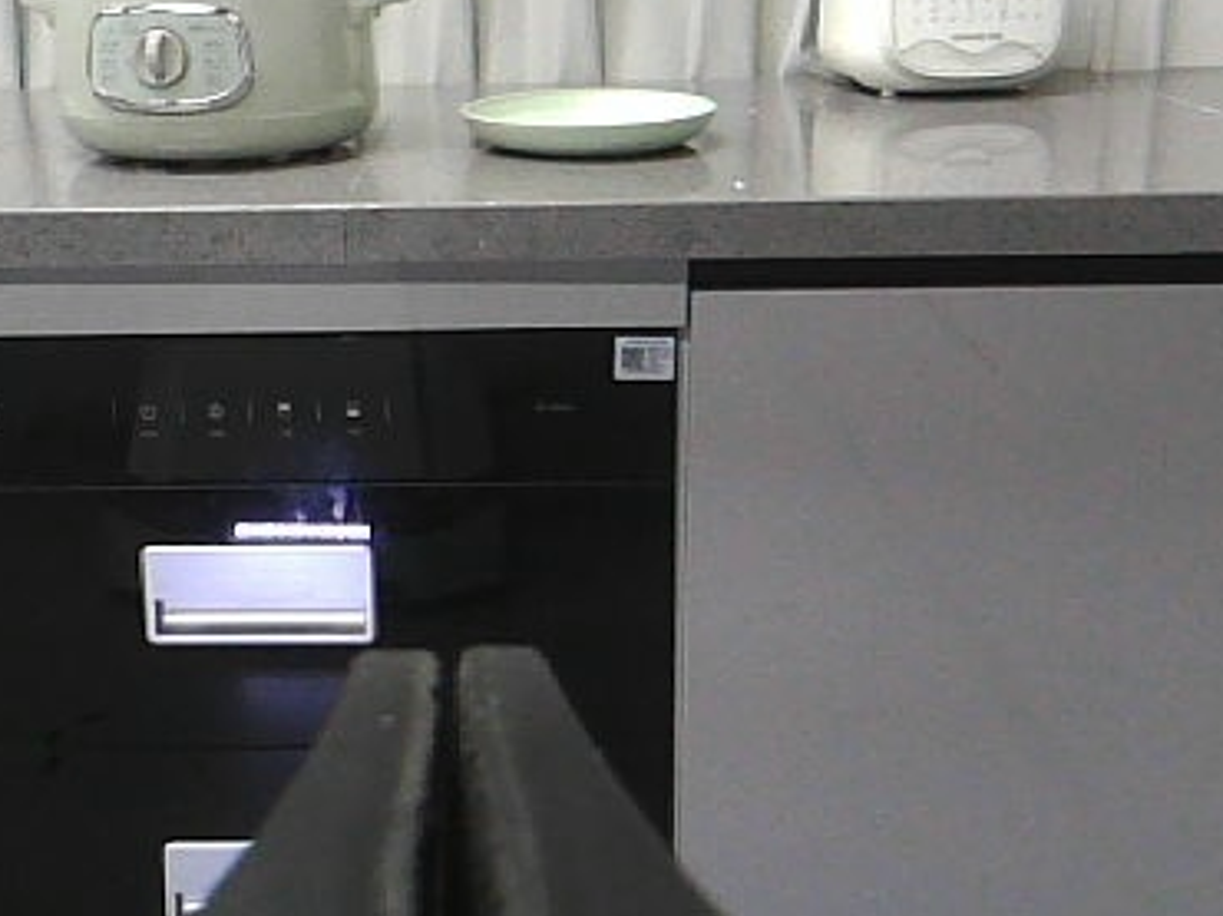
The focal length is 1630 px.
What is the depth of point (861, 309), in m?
1.065
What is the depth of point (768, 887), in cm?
120.9
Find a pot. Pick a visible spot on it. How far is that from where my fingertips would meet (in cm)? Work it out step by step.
Where the fingertips would meet: pixel (448, 771), depth ~ 12.0 cm
Pot: pixel (183, 67), depth ~ 118.9 cm
Ahead = object depth - fingertip depth = 118.9 - 12.0 = 106.9 cm
Right of the fingertips ~ -19.2 cm
Down from the fingertips ~ -24.5 cm
Distance = sqrt(ahead**2 + right**2 + down**2) = sqrt(106.9**2 + (-19.2)**2 + (-24.5)**2) = 111.3 cm
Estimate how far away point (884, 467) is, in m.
1.103
